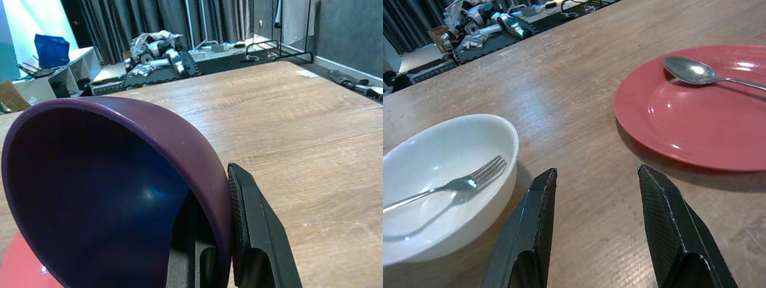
does the purple cup at (x=113, y=198) sit closer to the lens than the surface at (x=228, y=256) does
Nope.
Measure the purple cup at (x=113, y=198) to the surface at (x=228, y=256), straight line. In m, please. Leave out the unit.
0.087
Let me know the depth of the surface at (x=259, y=219). In m, please. Leave out the unit.
0.071
i need the depth for the surface at (x=371, y=137)
In m, please. Leave out the unit.
0.293
Hey, which is nearer the camera, the surface at (x=219, y=243) or the surface at (x=248, y=134)?
surface at (x=219, y=243)
what depth is the surface at (x=130, y=234) at
In m, please. Leave out the unit.
0.137
